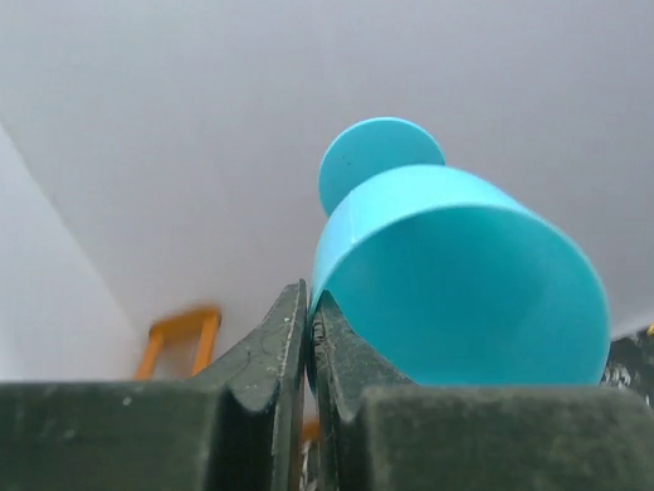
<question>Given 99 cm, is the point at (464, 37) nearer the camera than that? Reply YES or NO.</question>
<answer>YES</answer>
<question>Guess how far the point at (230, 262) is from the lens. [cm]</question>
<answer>about 67.4 cm</answer>
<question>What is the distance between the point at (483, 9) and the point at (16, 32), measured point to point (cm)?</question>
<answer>about 51.6 cm</answer>
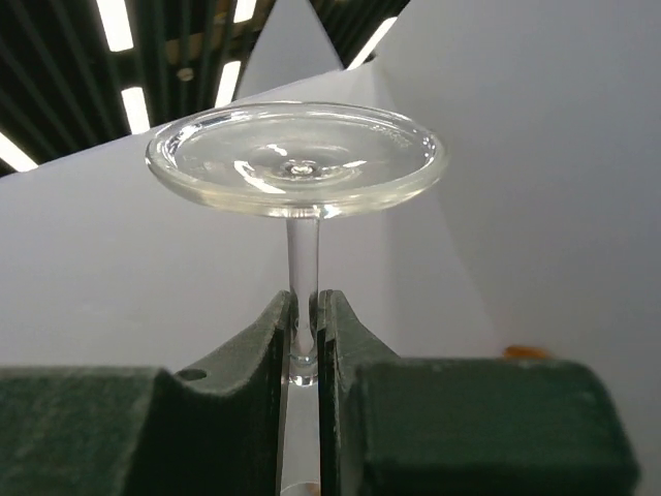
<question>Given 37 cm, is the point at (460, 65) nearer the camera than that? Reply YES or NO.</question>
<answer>NO</answer>
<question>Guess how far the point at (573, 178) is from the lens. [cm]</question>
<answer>about 57.4 cm</answer>
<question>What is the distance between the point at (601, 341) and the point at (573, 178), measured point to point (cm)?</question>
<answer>about 27.4 cm</answer>
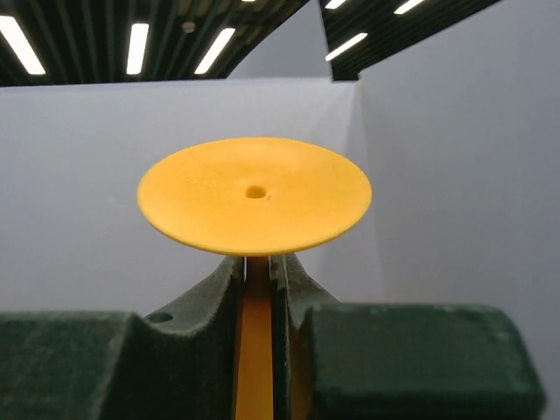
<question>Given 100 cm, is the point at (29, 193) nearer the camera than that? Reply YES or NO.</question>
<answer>YES</answer>
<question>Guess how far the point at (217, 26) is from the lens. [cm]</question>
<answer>about 320.4 cm</answer>
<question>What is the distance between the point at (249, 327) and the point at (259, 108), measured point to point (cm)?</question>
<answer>about 78.0 cm</answer>
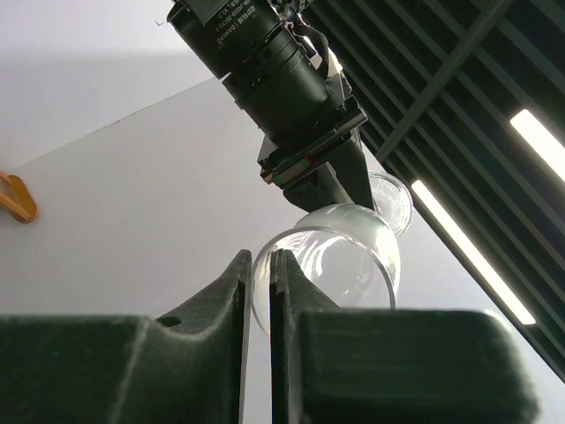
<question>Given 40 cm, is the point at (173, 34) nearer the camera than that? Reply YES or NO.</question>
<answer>NO</answer>
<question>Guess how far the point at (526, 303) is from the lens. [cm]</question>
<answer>about 217.9 cm</answer>
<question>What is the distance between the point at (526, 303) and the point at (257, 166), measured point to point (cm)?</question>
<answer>about 223.6 cm</answer>
